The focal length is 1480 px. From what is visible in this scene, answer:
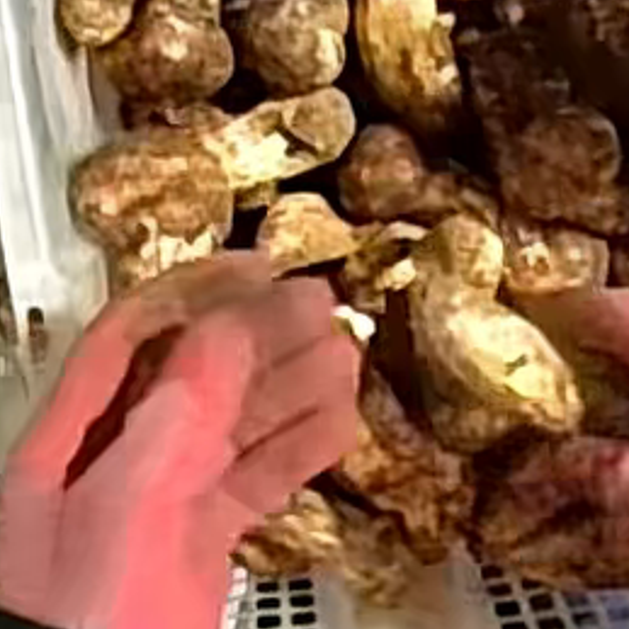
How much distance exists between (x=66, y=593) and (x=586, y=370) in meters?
0.190

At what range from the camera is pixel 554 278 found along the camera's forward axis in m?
0.553

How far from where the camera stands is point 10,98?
47.8 cm

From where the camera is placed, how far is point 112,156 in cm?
52.0

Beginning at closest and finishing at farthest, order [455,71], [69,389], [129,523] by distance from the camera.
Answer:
[129,523] → [69,389] → [455,71]

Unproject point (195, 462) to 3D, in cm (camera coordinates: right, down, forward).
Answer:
(-2.9, 3.7, 36.9)

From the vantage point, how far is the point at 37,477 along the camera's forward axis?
0.376 m

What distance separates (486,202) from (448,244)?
0.039m

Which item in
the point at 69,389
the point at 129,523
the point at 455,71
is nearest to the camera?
the point at 129,523

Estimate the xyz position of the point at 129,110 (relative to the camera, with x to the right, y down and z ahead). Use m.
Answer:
(-0.080, -0.088, 0.637)

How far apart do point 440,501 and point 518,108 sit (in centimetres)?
15.2

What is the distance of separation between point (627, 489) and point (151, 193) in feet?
0.623

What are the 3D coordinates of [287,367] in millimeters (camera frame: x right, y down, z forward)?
(-7, 15, 415)

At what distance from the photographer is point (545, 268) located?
1.807ft

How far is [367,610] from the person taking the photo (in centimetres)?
57.0

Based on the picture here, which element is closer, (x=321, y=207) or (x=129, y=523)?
(x=129, y=523)

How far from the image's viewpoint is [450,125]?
1.794 ft

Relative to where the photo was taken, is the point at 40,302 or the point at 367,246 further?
the point at 367,246

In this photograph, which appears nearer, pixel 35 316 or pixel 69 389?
pixel 69 389

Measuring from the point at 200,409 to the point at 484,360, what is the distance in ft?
0.441

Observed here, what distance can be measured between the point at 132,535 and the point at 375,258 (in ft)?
0.748

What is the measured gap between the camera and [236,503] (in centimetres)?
42.2

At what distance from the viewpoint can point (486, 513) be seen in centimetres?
57.4
